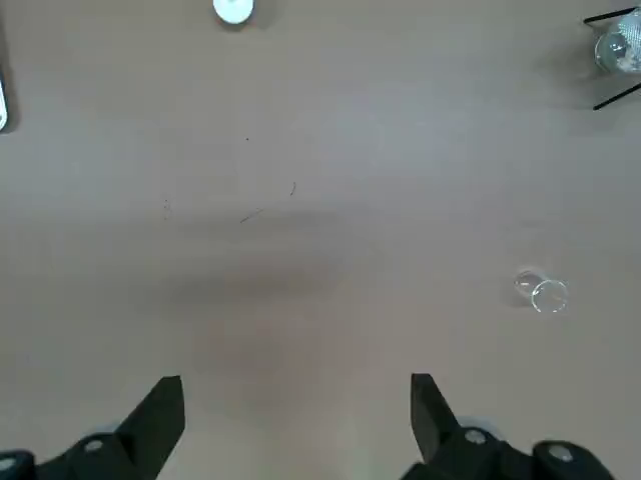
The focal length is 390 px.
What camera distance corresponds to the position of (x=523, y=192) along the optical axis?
1.875ft

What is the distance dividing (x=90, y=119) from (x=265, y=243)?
0.318 m

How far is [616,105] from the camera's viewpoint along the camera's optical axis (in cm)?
54.7

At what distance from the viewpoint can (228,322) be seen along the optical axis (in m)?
0.620

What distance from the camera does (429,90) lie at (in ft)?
1.808

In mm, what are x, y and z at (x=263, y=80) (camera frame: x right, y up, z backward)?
(-83, 232, -554)

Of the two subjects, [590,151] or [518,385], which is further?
[518,385]

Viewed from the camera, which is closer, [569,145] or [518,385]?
[569,145]

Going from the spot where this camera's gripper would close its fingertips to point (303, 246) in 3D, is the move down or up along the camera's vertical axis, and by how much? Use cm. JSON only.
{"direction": "up", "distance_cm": 4.7}

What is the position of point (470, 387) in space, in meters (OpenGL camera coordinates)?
(0.241, -0.238, -0.628)

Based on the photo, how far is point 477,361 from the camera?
24.39 inches

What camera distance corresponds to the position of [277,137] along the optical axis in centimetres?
56.8

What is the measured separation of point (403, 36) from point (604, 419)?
682 mm

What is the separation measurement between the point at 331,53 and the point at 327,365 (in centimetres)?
47.5

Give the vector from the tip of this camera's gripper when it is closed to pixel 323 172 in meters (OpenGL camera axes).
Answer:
(0.010, 0.157, -0.419)

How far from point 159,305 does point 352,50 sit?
48.5cm

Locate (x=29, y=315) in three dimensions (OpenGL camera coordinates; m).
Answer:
(-0.478, -0.121, -0.628)

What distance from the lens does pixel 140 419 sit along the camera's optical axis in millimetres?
112

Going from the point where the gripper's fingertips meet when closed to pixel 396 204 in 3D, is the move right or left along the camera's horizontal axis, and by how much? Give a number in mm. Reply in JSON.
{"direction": "right", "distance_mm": 119}

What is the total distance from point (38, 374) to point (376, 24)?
771 mm

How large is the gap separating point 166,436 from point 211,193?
48.6 cm

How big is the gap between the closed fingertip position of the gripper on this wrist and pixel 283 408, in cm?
53.9

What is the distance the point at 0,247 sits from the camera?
0.610 meters

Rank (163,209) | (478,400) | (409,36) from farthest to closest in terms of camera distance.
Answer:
1. (478,400)
2. (163,209)
3. (409,36)

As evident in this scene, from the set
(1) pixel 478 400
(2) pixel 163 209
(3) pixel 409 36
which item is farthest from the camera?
(1) pixel 478 400

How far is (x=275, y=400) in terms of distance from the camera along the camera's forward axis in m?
0.641

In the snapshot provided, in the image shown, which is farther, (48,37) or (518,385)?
(518,385)
